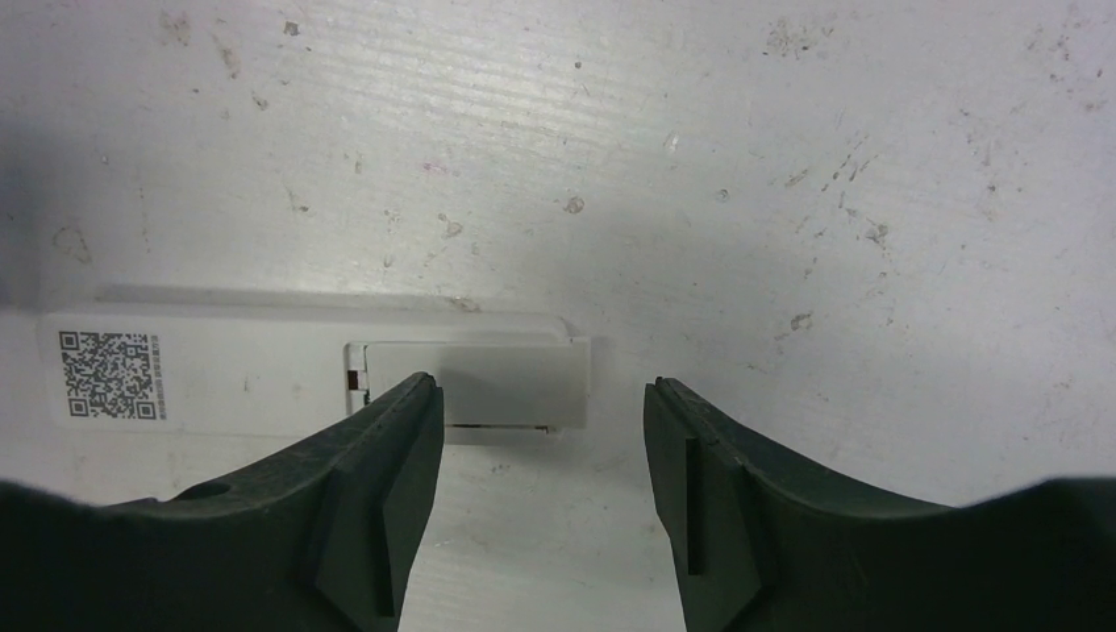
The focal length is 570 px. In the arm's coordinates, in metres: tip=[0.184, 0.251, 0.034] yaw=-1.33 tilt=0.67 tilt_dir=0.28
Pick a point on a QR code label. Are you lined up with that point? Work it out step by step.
QR code label: at (109, 361)
Where the gripper would land if lowered vertically: (543, 374)
Gap right in the image ~ -0.122 m
Gap up in the image ~ 0.003 m
Image right, in the arm's axes = (cos(yaw), sin(yaw)) = (cos(-1.33), sin(-1.33)) = (0.238, -0.971)
Image up, in the arm's axes = (-sin(yaw), cos(yaw)) = (0.971, 0.238)
Move = gap right * image right + gap up * image up = -0.122 * (0.238, -0.971) + 0.003 * (0.971, 0.238) = (-0.026, 0.119) m
New position = tip + move = (0.184, 0.251) + (-0.026, 0.119) = (0.158, 0.370) m
Length of the move = sqrt((-0.026)**2 + 0.119**2) = 0.122 m
Lined up (within 0.02 m)? 0.122 >= 0.02, so no
